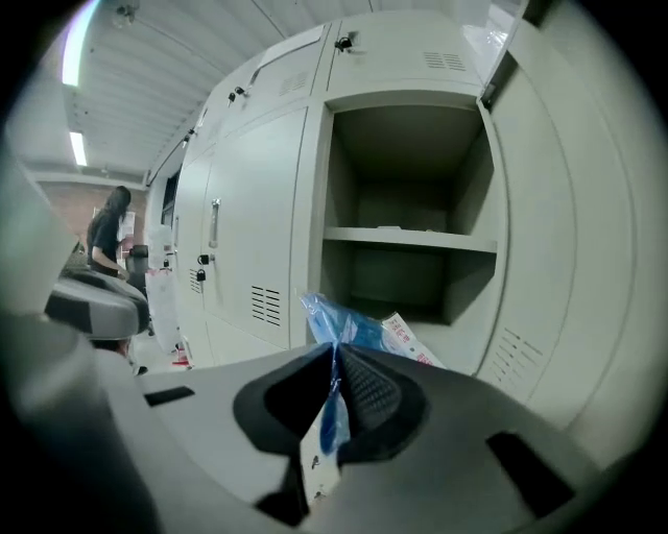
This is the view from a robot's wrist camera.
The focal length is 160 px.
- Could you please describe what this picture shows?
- A gripper holds a crinkly blue plastic packet in front of pale metal cabinets, one of which has an open compartment with a shelf, while a person with long dark hair stands in the background.
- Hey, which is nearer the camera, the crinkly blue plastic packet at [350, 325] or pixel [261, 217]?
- The crinkly blue plastic packet at [350, 325], by the look of it.
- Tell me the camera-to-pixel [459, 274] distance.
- 35.3 centimetres.
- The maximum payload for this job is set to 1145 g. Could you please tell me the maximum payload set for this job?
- The maximum payload is 1145 g.
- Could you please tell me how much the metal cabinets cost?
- I can't tell from a photo.
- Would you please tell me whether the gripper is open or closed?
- The gripper is closed on a packet.
